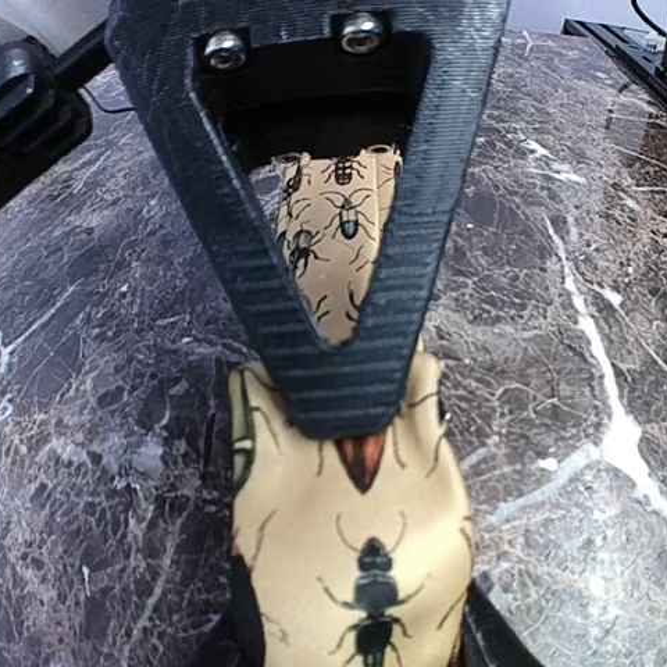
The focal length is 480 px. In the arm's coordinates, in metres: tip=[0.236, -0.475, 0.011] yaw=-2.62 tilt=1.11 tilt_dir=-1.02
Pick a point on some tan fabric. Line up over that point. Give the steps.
Tan fabric: pixel (330, 507)
Where the gripper would land: (359, 588)
Gap right in the picture ≈ -0.002 m
Gap up in the picture ≈ 0.007 m
Picture right, in the arm's axes = (cos(yaw), sin(yaw)) = (cos(-2.62), sin(-2.62)) = (-0.867, -0.498)
Picture up, in the arm's axes = (-sin(yaw), cos(yaw)) = (0.498, -0.867)
Move = gap right × picture right + gap up × picture up = -0.002 × (-0.867, -0.498) + 0.007 × (0.498, -0.867) = (0.005, -0.005) m
Goal = tip + move = (0.236, -0.475) + (0.005, -0.005) = (0.241, -0.480) m
Distance to move = √(0.005² + (-0.005)²) = 0.007 m
Lined up before the move (within 0.02 m)? 0.007 < 0.02, so yes
